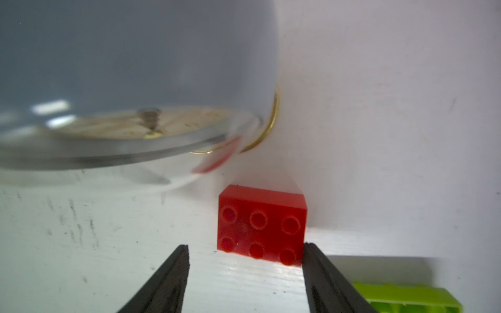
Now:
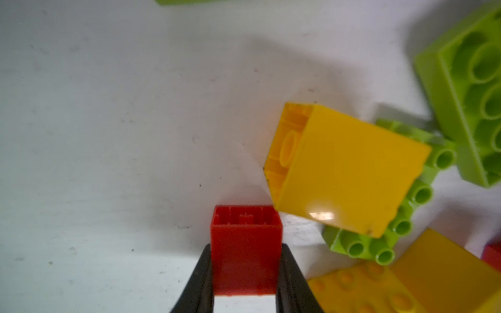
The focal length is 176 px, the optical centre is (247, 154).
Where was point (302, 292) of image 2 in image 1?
on the gripper
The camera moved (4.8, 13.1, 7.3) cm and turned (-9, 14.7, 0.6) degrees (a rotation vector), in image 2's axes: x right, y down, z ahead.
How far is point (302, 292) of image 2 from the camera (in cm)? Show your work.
Same point in image 1: it moves with the camera, so can't triangulate
Depth ≈ 6.3 cm
